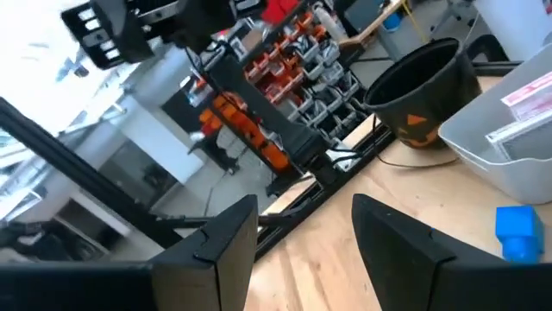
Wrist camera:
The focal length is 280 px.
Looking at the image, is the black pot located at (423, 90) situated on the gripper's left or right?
right
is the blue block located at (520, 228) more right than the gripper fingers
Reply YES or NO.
YES
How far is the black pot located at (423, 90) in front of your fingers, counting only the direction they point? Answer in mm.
326
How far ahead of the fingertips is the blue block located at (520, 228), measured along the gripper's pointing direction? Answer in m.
0.143
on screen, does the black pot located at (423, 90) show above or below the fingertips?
above
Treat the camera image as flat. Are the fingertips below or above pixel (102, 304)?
above
